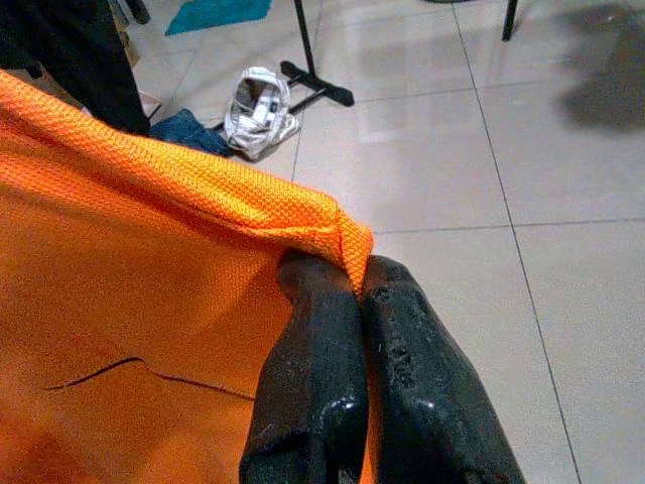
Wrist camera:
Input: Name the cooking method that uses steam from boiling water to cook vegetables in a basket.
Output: Steaming
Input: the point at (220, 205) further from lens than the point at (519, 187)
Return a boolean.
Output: False
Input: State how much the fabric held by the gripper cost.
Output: Can't tell from the photo
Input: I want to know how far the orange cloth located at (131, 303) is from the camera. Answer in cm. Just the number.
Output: 12.5
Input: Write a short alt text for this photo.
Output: Black gripper pinching an orange cloth
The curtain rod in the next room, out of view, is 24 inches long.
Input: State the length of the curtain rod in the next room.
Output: The curtain rod is 24 inches long.
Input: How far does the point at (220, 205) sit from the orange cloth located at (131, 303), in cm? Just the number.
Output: 6.3
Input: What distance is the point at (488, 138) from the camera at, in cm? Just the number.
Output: 101.3
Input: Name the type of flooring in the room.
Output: Pale, glossy tiles
